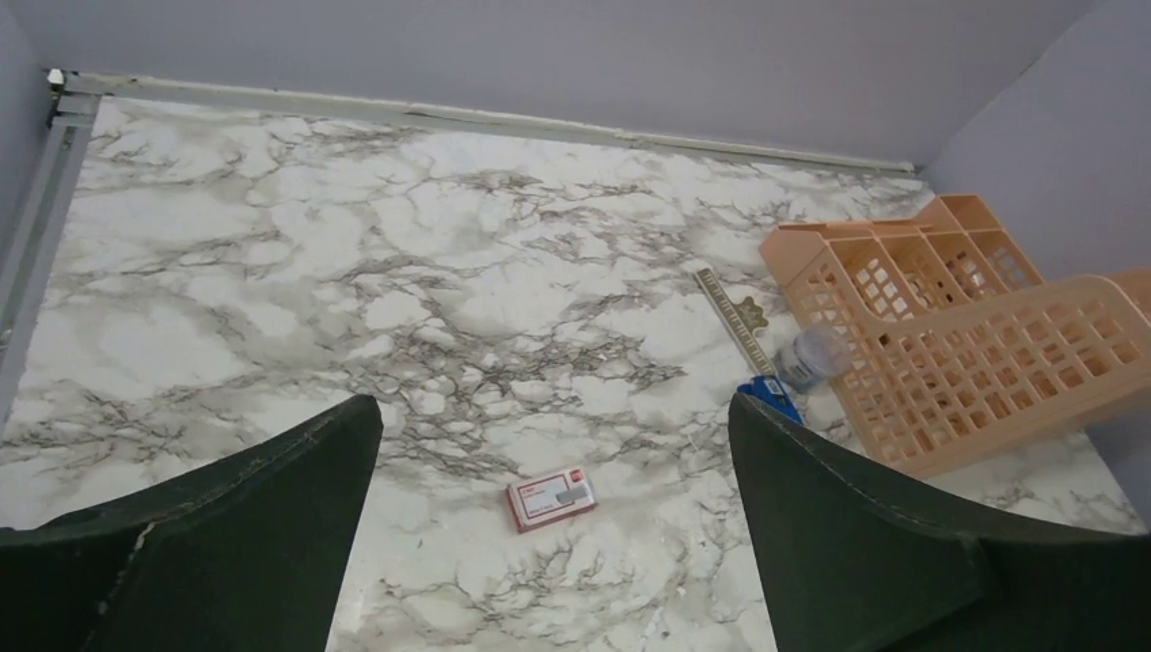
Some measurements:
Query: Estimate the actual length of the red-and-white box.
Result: 2.7 in, roughly.
